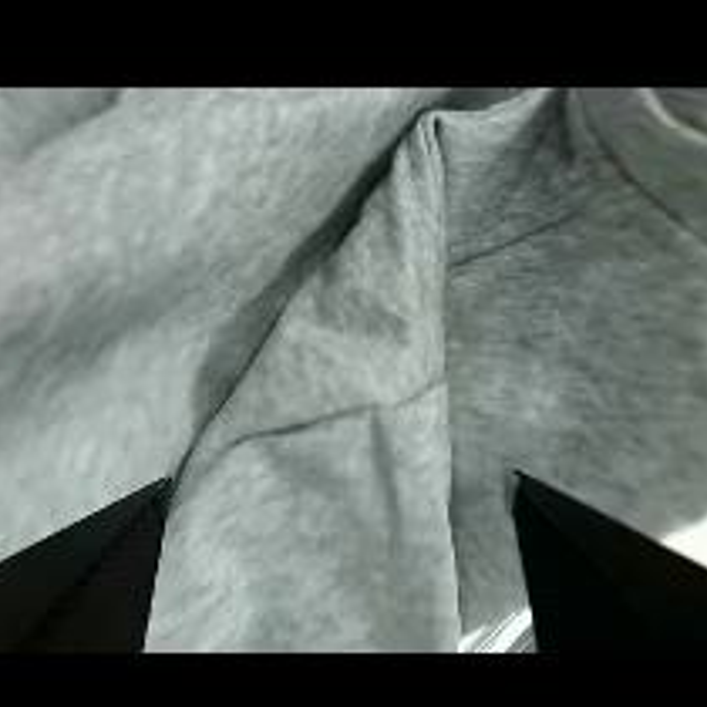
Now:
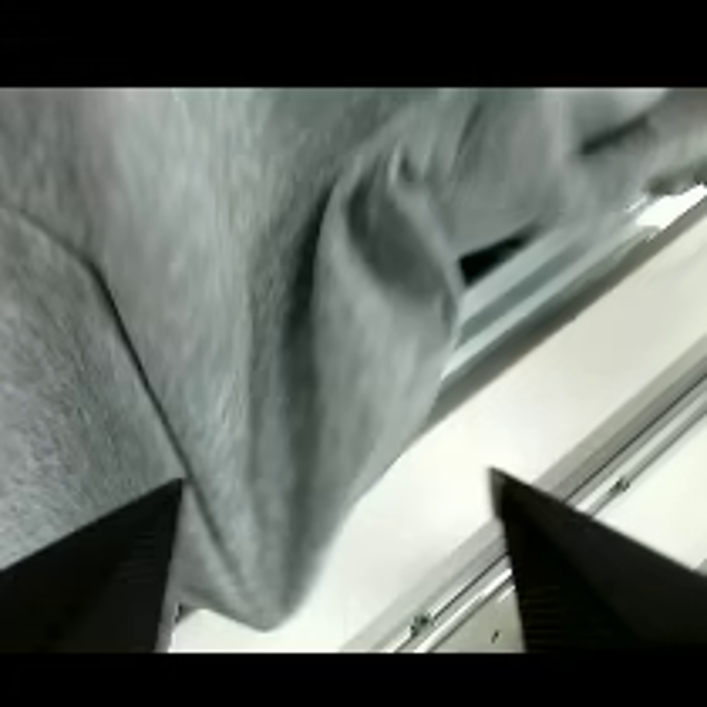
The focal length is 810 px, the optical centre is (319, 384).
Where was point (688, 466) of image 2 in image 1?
out of view
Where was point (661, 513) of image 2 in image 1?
out of view
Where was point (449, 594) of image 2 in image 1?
out of view
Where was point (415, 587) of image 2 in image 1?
out of view
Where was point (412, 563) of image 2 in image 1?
out of view
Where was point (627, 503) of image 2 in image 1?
out of view
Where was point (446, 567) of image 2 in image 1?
out of view
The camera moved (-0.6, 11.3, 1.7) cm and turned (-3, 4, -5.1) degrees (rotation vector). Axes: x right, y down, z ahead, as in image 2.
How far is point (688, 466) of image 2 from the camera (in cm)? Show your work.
Match in image 1: out of view, so can't triangulate
Estimated depth ≈ 43.4 cm
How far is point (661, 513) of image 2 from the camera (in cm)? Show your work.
Match in image 1: out of view, so can't triangulate
Estimated depth ≈ 43.1 cm
